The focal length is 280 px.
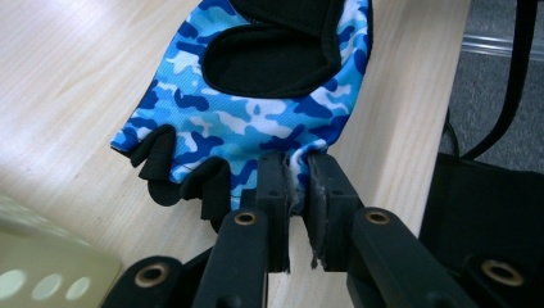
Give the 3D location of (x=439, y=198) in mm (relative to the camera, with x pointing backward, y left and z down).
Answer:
(-237, -143, 38)

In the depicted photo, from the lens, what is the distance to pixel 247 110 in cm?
9.0

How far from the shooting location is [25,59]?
0.24 meters

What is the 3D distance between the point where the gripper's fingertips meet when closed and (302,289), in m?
0.05

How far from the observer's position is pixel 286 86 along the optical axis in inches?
3.67

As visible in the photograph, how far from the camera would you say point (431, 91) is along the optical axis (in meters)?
0.16

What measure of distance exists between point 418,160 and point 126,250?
15.9cm

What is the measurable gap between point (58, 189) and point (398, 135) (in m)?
0.20

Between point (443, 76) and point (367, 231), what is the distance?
0.15 m

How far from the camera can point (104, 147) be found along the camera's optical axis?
7.08 inches

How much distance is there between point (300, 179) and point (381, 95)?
0.10 meters

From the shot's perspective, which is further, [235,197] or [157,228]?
[157,228]

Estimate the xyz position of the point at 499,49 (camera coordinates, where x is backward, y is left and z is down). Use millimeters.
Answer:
(-924, -761, -351)

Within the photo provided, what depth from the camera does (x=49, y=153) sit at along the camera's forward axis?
0.18 meters

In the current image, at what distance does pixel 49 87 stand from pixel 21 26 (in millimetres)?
111

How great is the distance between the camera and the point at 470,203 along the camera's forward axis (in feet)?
0.75

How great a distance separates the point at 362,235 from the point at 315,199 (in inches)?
0.93

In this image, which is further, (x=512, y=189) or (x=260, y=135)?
(x=512, y=189)

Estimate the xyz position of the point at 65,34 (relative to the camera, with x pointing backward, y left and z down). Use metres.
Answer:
(-0.250, 0.187, -0.108)

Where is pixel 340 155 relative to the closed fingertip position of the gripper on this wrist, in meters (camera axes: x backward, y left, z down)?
(-0.038, -0.028, -0.006)

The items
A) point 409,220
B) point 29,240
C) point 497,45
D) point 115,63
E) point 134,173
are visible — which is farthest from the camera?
point 497,45

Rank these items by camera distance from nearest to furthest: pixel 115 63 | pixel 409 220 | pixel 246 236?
1. pixel 246 236
2. pixel 409 220
3. pixel 115 63

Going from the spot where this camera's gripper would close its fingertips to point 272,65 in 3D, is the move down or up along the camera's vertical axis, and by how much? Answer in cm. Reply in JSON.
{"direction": "up", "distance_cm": 4.0}

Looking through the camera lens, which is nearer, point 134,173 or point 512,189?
point 134,173

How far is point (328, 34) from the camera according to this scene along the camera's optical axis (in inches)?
3.95

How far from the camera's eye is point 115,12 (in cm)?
25.6

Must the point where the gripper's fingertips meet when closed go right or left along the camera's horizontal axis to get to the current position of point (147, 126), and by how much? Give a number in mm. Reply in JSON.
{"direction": "left", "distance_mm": 53}
